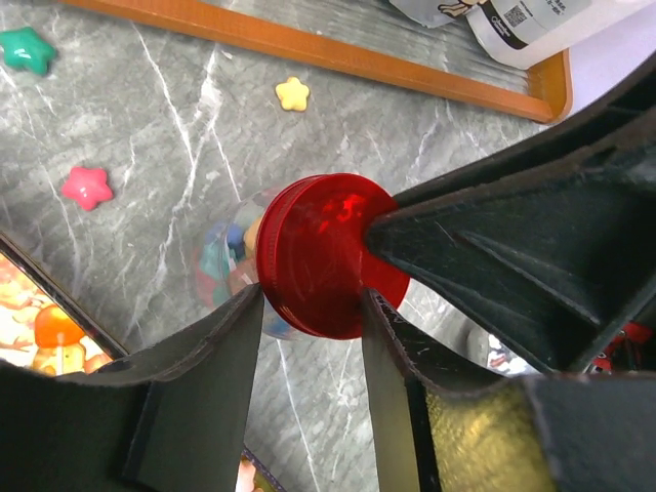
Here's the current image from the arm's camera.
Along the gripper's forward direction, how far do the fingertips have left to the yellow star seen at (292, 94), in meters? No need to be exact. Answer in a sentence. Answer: In the gripper's forward direction, the gap from the tips to the yellow star seen at (292, 94) measures 0.18 m.
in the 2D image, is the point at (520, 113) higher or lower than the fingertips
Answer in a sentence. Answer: The point at (520, 113) is higher in the 2D image.
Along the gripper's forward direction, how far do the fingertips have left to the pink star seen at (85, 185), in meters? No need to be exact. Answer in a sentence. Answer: In the gripper's forward direction, the gap from the tips to the pink star seen at (85, 185) measures 0.08 m.
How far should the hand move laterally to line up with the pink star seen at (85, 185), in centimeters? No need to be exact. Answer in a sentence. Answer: Laterally, the pink star seen at (85, 185) lies away from the gripper tips by 13 cm left.
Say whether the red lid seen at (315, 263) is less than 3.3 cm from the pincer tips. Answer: yes
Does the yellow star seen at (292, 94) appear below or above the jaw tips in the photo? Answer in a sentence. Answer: The yellow star seen at (292, 94) appears above the jaw tips in the photo.
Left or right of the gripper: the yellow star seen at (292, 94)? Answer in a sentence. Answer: Compared with the jaws, the yellow star seen at (292, 94) is off to the left.
